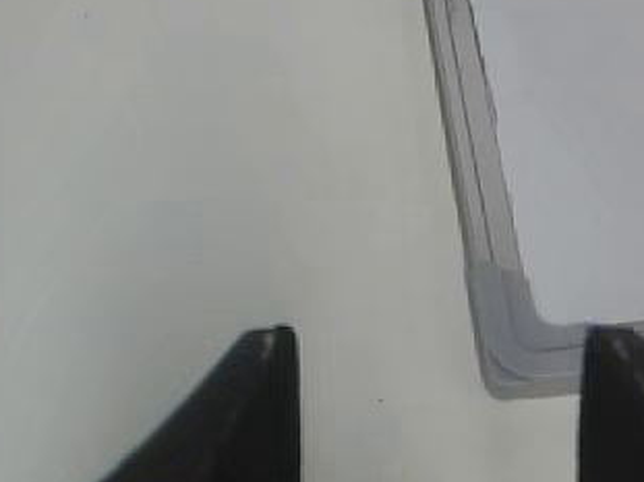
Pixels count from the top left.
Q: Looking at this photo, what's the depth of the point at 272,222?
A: 403 mm.
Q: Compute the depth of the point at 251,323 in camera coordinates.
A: 382 mm.
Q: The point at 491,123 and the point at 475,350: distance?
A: 97 mm.
